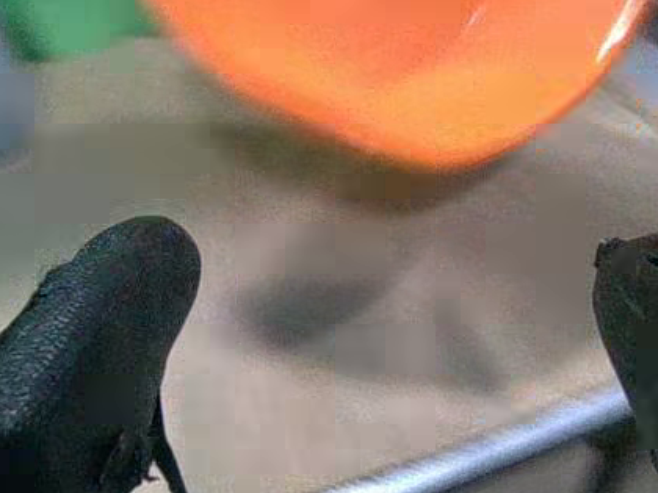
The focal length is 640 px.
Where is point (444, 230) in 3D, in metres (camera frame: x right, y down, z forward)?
(0.049, -0.007, 0.270)

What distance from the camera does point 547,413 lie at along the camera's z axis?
0.21 meters

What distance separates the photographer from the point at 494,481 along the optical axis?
206 millimetres

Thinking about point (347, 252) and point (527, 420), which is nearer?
point (527, 420)

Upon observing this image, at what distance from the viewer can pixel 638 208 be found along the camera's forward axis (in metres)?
0.26

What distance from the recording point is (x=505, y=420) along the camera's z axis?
214 millimetres

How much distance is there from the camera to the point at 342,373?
23.3 centimetres

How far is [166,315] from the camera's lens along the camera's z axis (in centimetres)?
9.0

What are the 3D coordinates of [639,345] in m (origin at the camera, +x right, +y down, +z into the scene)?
(0.042, 0.013, 0.086)

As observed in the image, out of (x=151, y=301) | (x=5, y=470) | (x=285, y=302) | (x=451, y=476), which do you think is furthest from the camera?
(x=285, y=302)

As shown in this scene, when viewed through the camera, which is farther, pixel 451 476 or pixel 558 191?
pixel 558 191

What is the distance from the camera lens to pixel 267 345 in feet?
0.81

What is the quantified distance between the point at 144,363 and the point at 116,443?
0.01 metres

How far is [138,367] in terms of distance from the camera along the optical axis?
0.08 metres

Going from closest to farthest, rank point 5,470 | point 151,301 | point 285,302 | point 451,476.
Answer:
point 5,470, point 151,301, point 451,476, point 285,302

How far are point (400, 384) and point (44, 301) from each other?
0.17 m

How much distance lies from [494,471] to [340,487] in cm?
4.9

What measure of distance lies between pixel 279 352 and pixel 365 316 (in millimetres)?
35

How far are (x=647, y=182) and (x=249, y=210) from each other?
0.18 metres

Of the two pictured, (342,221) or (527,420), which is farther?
(342,221)

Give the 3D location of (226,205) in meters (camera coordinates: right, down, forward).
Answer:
(-0.048, -0.019, 0.301)

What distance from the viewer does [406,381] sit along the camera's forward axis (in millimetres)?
228
